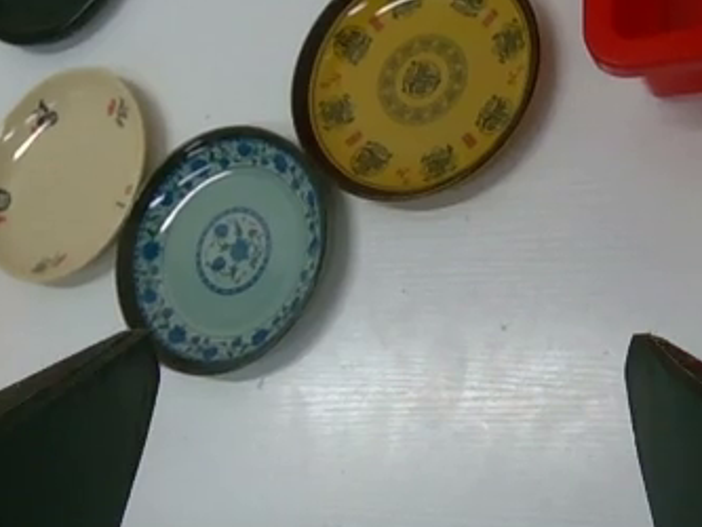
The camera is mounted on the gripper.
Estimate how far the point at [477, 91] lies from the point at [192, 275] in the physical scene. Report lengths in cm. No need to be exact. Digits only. 20
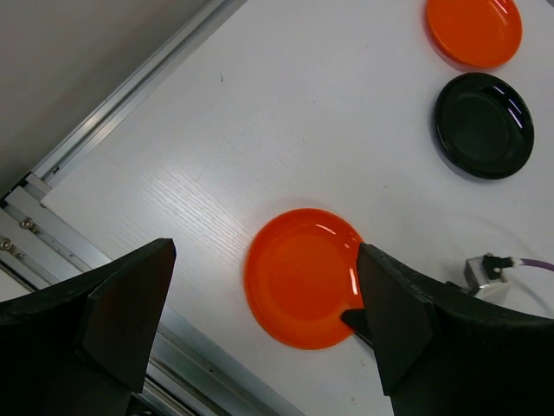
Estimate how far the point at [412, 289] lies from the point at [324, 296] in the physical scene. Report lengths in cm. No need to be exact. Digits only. 30
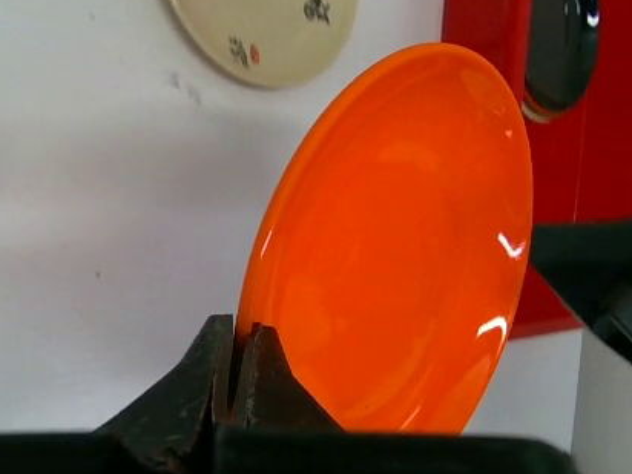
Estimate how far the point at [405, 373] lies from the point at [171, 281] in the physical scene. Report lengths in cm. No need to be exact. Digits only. 17
